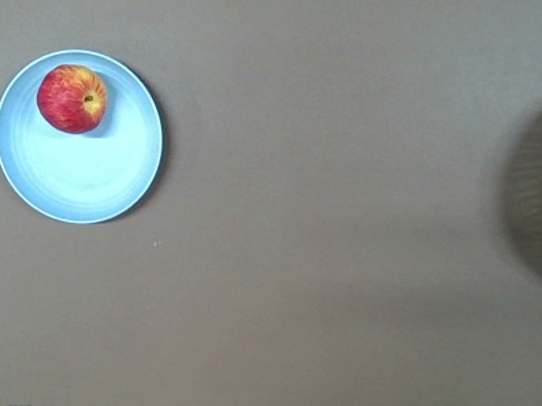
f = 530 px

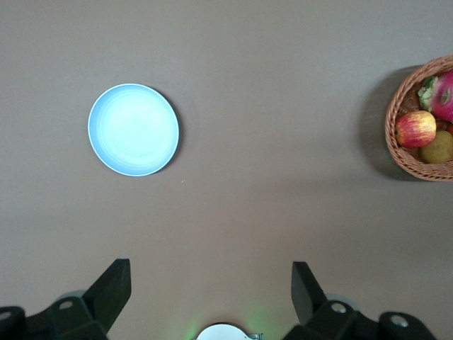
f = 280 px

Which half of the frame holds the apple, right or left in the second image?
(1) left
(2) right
2

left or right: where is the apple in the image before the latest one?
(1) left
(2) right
1

